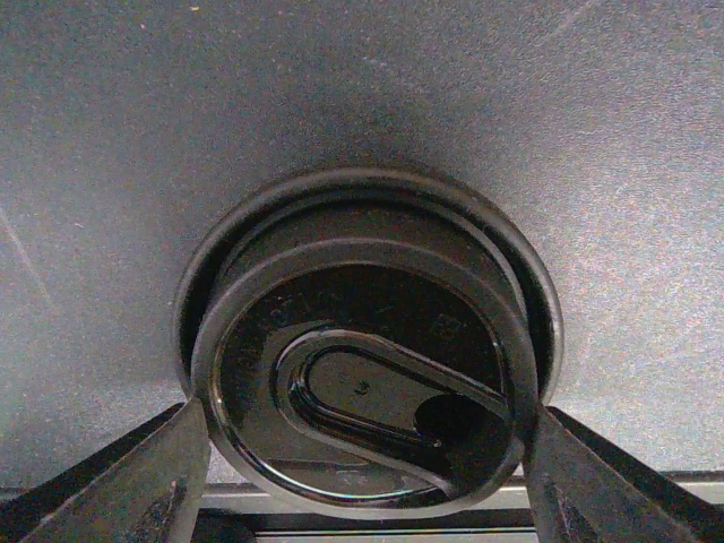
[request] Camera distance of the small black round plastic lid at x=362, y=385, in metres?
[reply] around 0.094 m
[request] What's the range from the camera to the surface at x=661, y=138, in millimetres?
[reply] around 86 mm
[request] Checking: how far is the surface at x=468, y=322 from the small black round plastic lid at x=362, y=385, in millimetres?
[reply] around 26 mm
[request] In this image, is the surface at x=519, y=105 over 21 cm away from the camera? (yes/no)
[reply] no
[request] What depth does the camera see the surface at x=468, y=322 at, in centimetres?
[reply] around 8.5 cm
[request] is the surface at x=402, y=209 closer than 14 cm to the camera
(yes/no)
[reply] yes
